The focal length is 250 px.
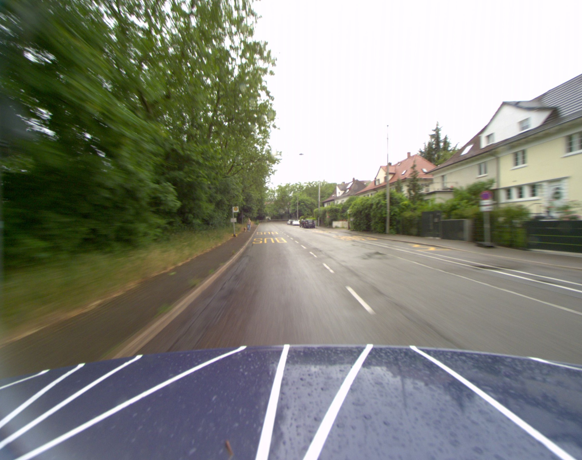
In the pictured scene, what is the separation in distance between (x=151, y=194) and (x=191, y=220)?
6.93m

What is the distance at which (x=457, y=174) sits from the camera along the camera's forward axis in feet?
86.4

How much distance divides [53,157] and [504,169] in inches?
1091

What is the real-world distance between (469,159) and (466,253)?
1741 cm

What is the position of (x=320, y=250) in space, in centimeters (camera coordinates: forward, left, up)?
(1293, -154, -106)

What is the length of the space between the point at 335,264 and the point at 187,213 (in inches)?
420

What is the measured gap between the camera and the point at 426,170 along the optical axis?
124 ft

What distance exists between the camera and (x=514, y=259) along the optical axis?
957cm

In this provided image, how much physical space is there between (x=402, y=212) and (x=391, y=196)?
1.71 m

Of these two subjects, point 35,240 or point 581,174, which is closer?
point 35,240

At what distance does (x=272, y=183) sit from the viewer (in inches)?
1649

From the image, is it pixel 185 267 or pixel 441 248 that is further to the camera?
pixel 441 248

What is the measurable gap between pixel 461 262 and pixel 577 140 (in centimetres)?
1518

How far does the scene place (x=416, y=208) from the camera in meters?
25.6

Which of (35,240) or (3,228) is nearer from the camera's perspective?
(3,228)

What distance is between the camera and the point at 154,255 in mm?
7460

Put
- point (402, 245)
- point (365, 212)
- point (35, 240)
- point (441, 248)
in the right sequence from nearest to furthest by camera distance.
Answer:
point (35, 240)
point (441, 248)
point (402, 245)
point (365, 212)

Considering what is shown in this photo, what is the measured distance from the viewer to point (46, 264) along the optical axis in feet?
18.0

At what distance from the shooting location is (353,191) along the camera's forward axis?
6174 cm

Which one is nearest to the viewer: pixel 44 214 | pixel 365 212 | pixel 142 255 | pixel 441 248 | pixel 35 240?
pixel 35 240

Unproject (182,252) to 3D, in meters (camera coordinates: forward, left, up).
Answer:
(8.70, 3.86, -0.78)

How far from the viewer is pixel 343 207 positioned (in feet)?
147

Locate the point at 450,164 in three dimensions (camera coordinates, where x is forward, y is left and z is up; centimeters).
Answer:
(2689, -1738, 720)
